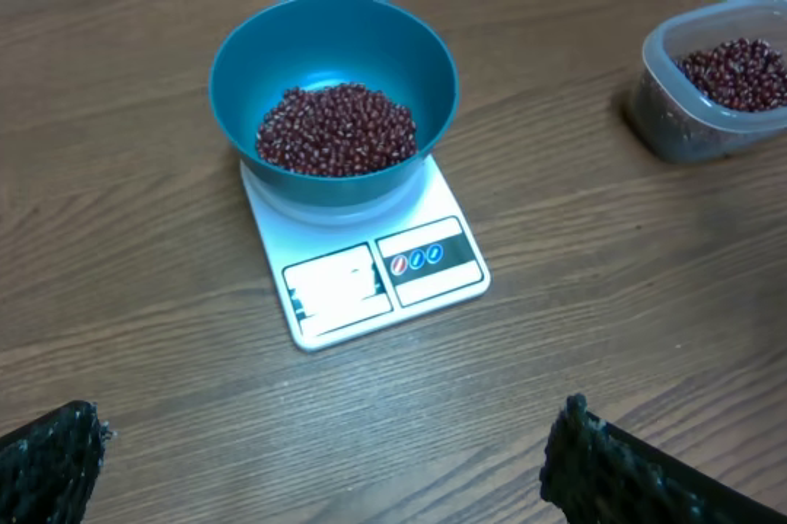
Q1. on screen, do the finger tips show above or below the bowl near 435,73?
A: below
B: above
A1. A

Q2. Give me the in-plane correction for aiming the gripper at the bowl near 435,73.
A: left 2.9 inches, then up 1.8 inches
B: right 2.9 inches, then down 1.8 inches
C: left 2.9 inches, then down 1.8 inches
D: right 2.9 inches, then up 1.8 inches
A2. D

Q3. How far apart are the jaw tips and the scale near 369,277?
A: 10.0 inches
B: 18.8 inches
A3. A

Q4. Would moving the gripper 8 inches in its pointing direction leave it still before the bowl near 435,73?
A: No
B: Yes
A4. B

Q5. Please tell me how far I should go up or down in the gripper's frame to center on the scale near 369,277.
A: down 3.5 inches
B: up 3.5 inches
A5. A

